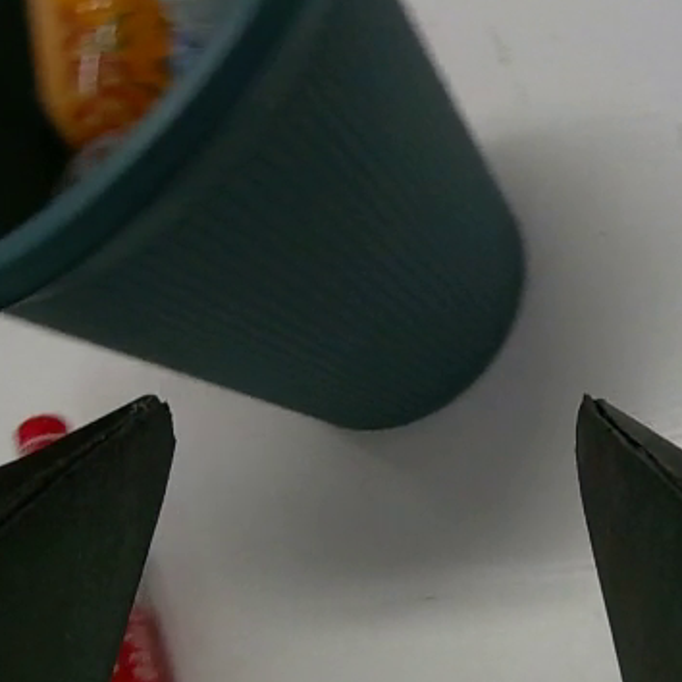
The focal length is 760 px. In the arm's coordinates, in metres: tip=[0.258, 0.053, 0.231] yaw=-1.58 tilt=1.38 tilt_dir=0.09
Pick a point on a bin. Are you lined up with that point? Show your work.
Bin: at (295, 239)
Spot straight below the gripper: (622, 572)
Gap right in the image ≈ -0.052 m
Gap up in the image ≈ 0.080 m
Image right, in the arm's axes = (cos(yaw), sin(yaw)) = (cos(-1.58), sin(-1.58)) = (-0.009, -1.000)
Image up, in the arm's axes = (-sin(yaw), cos(yaw)) = (1.000, -0.009)
Move = gap right × image right + gap up × image up = -0.052 × (-0.009, -1.000) + 0.080 × (1.000, -0.009) = (0.080, 0.051) m
Target = tip + move = (0.258, 0.053) + (0.080, 0.051) = (0.338, 0.104) m
Distance to move = √(0.080² + 0.051²) = 0.095 m
Lined up (within 0.02 m)? 0.095 ≥ 0.02, so no
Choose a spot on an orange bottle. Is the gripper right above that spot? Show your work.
Orange bottle: at (99, 29)
Spot straight below the gripper: (622, 572)
Gap right in the image ≈ -0.101 m
Gap up in the image ≈ 0.148 m
Image right, in the arm's axes = (cos(yaw), sin(yaw)) = (cos(-1.58), sin(-1.58)) = (-0.009, -1.000)
Image up, in the arm's axes = (-sin(yaw), cos(yaw)) = (1.000, -0.009)
Move = gap right × image right + gap up × image up = -0.101 × (-0.009, -1.000) + 0.148 × (1.000, -0.009) = (0.149, 0.100) m
Target = tip + move = (0.258, 0.053) + (0.149, 0.100) = (0.407, 0.153) m
Distance to move = √(0.149² + 0.100²) = 0.179 m
Lined up (within 0.02 m)? 0.179 ≥ 0.02, so no
